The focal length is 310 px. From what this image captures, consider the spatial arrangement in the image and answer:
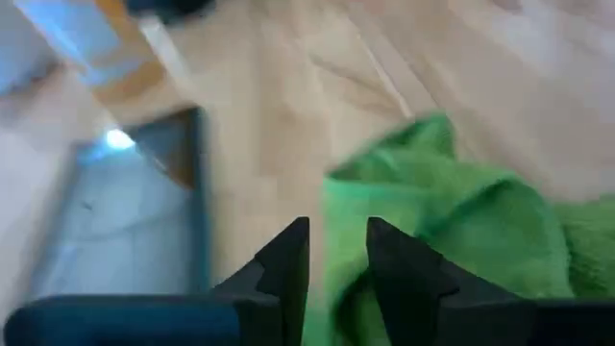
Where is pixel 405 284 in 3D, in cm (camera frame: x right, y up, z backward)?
(2.2, -2.6, -7.3)

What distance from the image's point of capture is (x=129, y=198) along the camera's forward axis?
21.1 cm

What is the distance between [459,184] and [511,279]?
1.55 inches

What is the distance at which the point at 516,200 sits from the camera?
0.404 ft

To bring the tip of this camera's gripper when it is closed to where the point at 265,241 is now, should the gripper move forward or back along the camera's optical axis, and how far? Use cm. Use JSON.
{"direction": "forward", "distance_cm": 5.6}

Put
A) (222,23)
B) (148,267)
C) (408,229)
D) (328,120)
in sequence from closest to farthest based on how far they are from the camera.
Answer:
1. (408,229)
2. (148,267)
3. (328,120)
4. (222,23)

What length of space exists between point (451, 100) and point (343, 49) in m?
0.12

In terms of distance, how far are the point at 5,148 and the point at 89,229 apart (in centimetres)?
19.0

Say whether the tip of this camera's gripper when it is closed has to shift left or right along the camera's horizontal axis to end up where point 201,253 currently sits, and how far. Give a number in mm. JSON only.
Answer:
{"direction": "left", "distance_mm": 69}

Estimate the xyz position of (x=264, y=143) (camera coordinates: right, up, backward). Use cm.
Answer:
(-3.2, 2.2, -21.7)

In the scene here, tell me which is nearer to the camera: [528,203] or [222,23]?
[528,203]

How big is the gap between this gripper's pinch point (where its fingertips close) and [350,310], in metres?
0.04

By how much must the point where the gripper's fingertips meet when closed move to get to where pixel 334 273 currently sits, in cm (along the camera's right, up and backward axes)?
(0.0, -2.2, -2.1)

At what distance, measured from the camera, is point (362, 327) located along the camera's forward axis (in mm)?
122

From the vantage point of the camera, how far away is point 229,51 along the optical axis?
0.33 m

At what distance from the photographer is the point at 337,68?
26.0 centimetres

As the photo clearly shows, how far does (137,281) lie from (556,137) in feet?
0.79

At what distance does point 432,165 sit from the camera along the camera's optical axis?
13.2 cm

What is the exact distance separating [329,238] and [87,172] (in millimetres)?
212

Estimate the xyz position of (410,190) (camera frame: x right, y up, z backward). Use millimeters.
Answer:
(41, -6, -126)

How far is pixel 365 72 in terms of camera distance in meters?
0.25

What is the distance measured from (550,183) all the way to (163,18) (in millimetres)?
485

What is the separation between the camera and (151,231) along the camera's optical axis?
0.19m

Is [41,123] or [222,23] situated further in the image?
[222,23]

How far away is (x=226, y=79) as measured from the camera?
0.951ft

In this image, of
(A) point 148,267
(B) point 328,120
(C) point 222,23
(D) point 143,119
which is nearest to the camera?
(A) point 148,267
